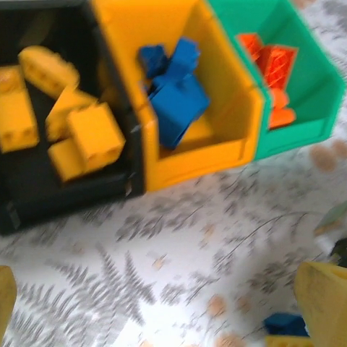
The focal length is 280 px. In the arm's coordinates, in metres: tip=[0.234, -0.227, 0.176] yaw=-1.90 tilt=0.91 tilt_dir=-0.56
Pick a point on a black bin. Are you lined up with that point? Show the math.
Black bin: at (3, 209)
Where the gripper would land if lowered straight down: (100, 292)
Offset right in the image ≈ -0.076 m
Offset up in the image ≈ 0.052 m
Image right, in the arm's axes = (cos(yaw), sin(yaw)) = (cos(-1.90), sin(-1.90)) = (-0.323, -0.946)
Image up, in the arm's axes = (-sin(yaw), cos(yaw)) = (0.946, -0.323)
Move = offset right × image right + offset up × image up = -0.076 × (-0.323, -0.946) + 0.052 × (0.946, -0.323) = (0.074, 0.055) m
Goal = tip + move = (0.234, -0.227) + (0.074, 0.055) = (0.308, -0.172) m
Distance to move = √(0.074² + 0.055²) = 0.092 m
Lined up (within 0.02 m)? 0.092 ≥ 0.02, so no
